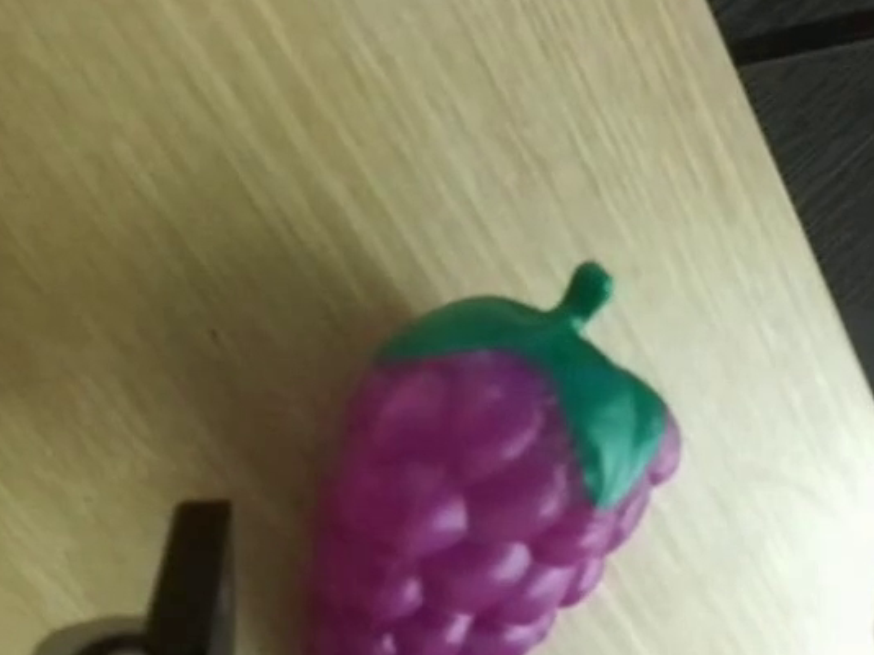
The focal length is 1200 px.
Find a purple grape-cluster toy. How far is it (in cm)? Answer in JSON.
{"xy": [508, 457], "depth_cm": 16.4}
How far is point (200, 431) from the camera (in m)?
0.19
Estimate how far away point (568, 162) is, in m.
0.21
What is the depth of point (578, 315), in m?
0.18
